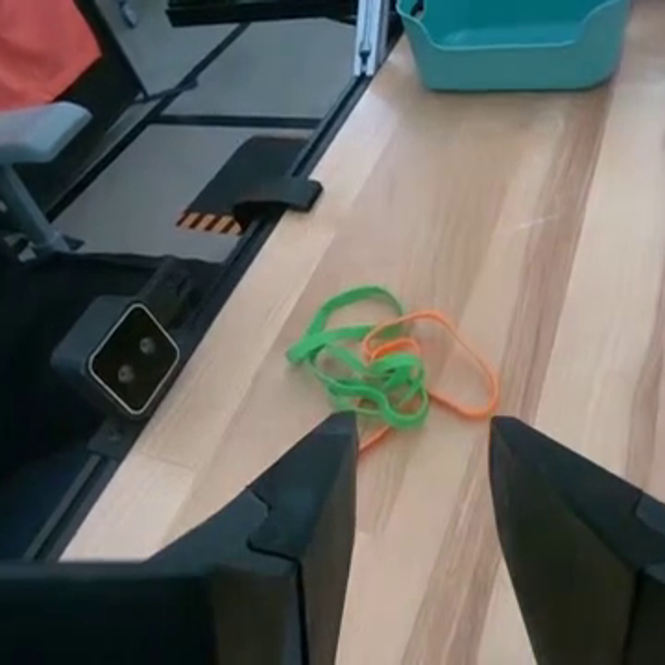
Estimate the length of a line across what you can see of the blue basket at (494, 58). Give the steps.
Physical size ~ 13.6 cm
Opposite edges: (412, 45), (621, 45)
Size in pixels = 621 - 412 = 209 px
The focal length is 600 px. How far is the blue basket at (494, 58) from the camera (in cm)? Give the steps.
Depth = focal length * physical size / size in pixels = 600 * 13.6 / 209 = 39.0 cm
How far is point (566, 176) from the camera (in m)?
0.35
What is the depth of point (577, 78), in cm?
39.3
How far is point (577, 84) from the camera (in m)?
0.40
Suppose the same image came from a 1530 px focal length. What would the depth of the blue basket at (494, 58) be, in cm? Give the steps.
Depth = focal length * physical size / size in pixels = 1530 * 13.6 / 209 = 99.6 cm
